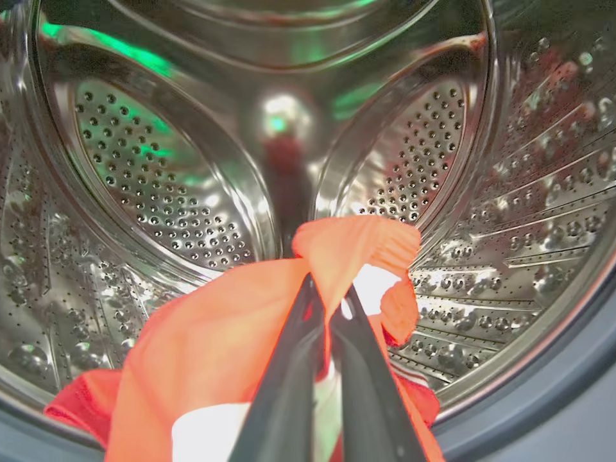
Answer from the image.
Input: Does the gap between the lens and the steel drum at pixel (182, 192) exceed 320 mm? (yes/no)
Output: Yes
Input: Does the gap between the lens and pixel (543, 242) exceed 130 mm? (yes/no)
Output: Yes
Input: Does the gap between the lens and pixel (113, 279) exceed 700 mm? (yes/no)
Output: No
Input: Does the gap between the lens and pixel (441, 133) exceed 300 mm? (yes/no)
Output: Yes
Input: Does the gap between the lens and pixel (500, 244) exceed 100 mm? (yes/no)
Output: Yes
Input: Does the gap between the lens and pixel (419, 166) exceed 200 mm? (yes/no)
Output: Yes
